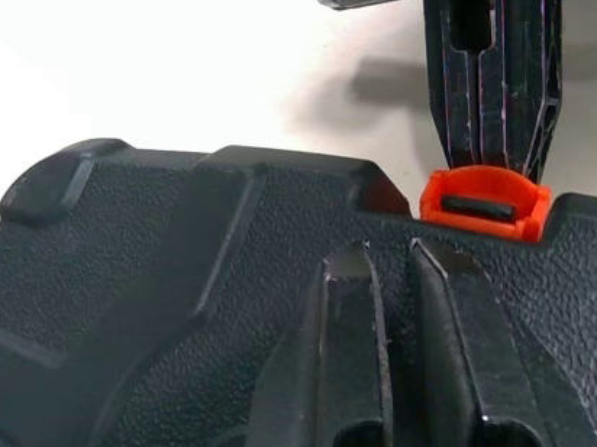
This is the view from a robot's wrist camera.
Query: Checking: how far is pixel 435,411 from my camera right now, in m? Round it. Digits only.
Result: 0.08
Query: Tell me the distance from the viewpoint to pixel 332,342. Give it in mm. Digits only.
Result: 69
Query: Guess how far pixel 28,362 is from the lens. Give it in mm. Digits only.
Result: 131
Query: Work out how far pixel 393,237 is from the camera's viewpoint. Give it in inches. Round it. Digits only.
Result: 4
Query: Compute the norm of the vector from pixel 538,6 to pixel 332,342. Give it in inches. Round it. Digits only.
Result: 4
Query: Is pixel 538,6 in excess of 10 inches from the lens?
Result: No.
